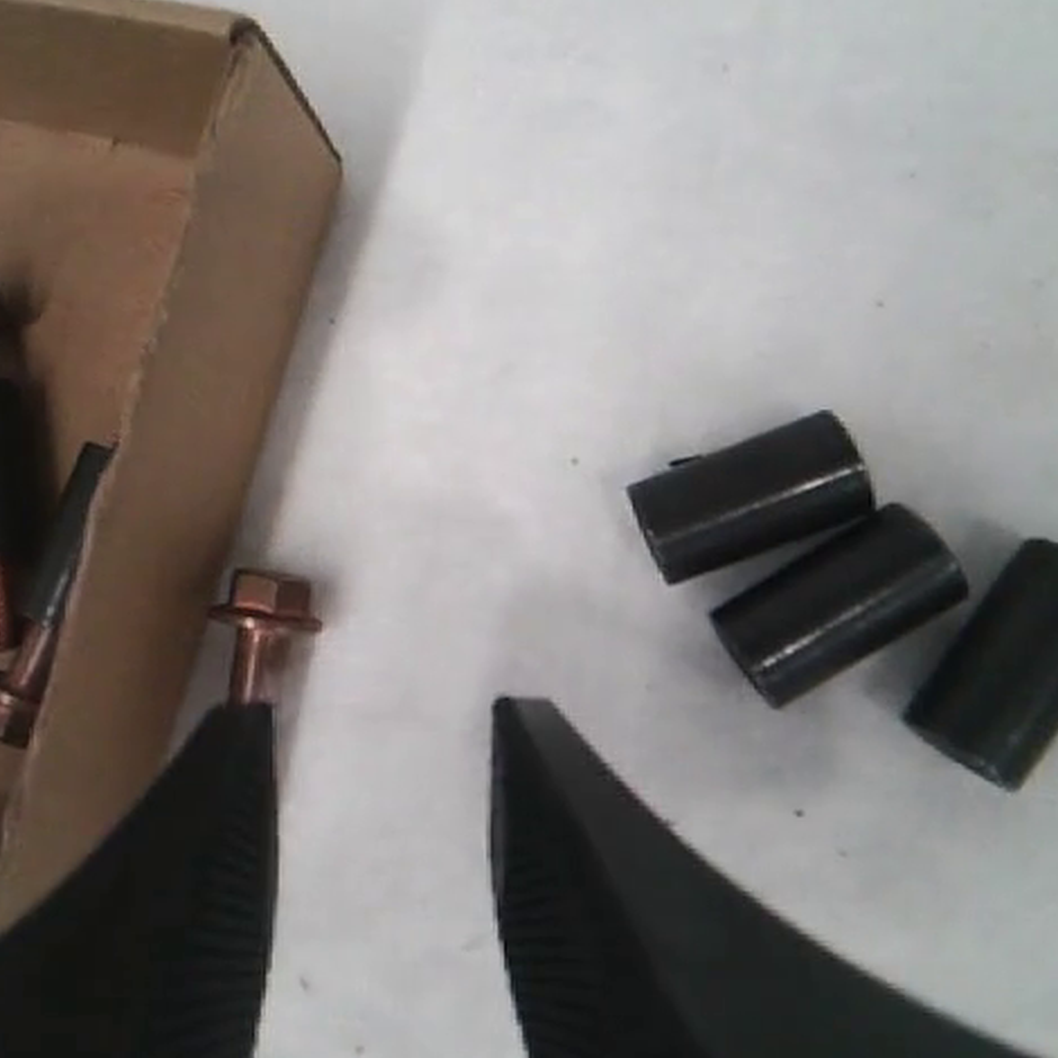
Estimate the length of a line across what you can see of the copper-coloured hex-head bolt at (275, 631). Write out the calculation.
True size ≈ 1.5 cm
Opposite edges: (236, 639), (320, 622)
Size in the image = √((320 - 236)² + (639 - 622)²) = 86 px
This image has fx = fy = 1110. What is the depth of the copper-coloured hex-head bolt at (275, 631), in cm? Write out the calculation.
Depth = focal length × true size / size in the image = 1110 × 1.5 / 86 = 19.4 cm
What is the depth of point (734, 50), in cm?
20.4
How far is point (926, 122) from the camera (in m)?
0.193
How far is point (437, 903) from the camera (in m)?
0.192
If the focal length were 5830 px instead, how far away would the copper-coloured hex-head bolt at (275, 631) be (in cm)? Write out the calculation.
Depth = focal length × true size / size in the image = 5830 × 1.5 / 86 = 101.7 cm
